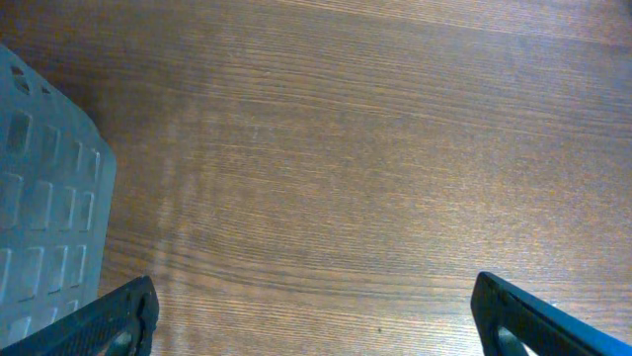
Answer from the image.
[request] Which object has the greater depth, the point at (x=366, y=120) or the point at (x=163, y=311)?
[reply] point at (x=366, y=120)
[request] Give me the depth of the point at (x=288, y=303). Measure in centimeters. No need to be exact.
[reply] 27
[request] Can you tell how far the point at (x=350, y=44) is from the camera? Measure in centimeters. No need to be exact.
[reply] 32
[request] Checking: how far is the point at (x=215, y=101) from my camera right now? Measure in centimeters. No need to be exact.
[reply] 30
